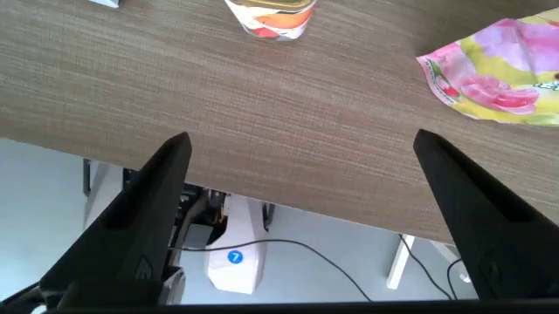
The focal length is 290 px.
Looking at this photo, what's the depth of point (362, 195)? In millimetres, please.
291 mm
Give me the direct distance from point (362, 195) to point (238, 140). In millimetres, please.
137 mm
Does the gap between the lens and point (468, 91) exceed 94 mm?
Yes
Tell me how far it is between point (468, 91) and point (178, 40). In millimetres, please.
251 mm
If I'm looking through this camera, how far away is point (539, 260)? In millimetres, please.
63 mm
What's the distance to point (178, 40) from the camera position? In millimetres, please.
263 mm
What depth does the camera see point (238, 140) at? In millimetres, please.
282 mm
